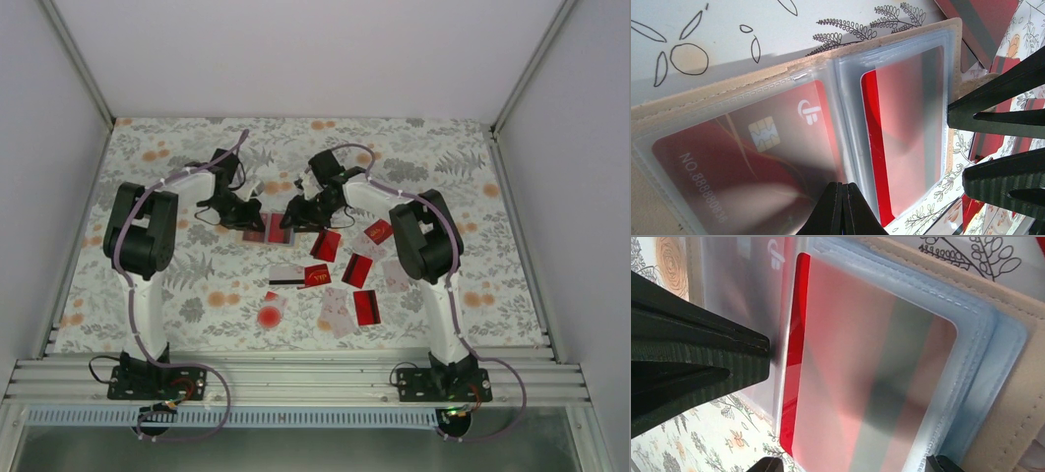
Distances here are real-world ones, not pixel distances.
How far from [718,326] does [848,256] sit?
0.059 m

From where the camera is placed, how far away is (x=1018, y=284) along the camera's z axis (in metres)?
0.073

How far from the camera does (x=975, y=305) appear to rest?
0.072 meters

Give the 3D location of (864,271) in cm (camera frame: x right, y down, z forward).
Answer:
(0.7, -2.2, 8.8)

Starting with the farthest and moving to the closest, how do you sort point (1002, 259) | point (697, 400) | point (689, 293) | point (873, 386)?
point (689, 293) > point (697, 400) > point (873, 386) > point (1002, 259)

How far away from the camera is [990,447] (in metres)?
0.081

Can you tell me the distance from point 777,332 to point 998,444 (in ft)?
0.283

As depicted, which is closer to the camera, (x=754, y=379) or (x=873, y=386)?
(x=873, y=386)

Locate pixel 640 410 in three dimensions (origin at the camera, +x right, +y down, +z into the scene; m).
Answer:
(-0.073, 0.021, 0.124)

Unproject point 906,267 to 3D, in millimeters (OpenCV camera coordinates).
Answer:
(18, -22, 84)

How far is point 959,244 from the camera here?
79mm

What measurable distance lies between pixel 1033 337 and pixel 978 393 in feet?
0.059

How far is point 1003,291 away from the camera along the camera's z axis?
0.238 feet

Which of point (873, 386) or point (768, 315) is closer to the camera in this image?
point (873, 386)

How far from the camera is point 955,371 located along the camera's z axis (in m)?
0.079

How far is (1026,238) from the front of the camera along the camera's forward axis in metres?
0.069

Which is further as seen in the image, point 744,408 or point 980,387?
point 744,408

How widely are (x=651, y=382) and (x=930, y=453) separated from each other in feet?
0.353

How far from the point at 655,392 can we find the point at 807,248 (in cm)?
8.1

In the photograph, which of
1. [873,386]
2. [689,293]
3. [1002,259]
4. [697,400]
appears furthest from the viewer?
[689,293]

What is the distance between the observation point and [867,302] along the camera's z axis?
9.0cm

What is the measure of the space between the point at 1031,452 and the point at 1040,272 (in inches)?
1.69

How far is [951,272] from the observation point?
81mm
